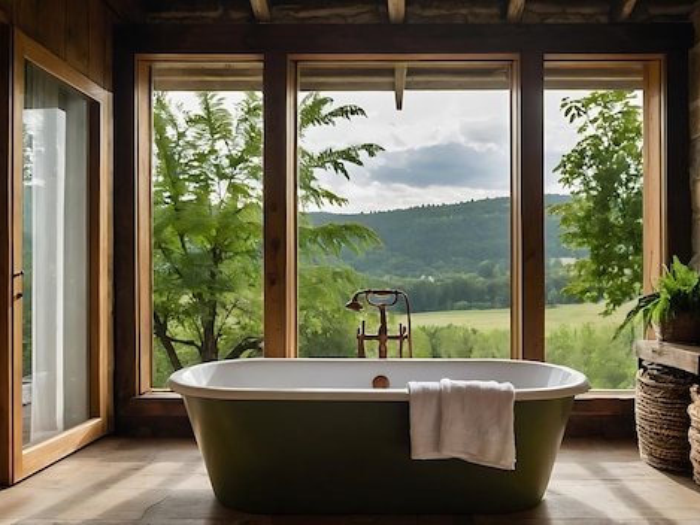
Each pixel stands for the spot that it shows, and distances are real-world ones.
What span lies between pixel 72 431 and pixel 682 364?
2.86 m

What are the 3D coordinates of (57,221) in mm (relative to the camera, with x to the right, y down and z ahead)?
(-1395, -196, 3376)

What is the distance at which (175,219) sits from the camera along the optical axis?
3.99 metres

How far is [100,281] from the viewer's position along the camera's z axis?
146 inches

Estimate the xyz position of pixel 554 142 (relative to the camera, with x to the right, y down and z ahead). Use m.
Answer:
(1.14, -0.67, 3.91)

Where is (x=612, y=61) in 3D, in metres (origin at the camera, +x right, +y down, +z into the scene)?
(1.47, -1.12, 3.92)

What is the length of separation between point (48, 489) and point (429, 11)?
3071 millimetres

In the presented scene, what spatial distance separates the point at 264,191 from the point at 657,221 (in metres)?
2.16

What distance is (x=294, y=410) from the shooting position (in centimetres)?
253

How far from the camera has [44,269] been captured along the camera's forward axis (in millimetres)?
3243

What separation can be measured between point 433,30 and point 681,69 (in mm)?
1369

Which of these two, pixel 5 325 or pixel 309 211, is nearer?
pixel 5 325

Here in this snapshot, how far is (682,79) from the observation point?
3829 millimetres

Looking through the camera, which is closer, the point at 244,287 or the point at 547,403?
the point at 547,403

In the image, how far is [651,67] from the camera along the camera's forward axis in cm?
392

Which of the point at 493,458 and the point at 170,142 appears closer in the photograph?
the point at 493,458

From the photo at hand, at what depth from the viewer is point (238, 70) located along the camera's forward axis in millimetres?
4027

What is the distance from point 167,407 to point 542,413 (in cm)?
215

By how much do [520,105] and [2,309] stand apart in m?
2.75

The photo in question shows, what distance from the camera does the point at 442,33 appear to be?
387 centimetres

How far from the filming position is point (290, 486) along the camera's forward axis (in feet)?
8.56
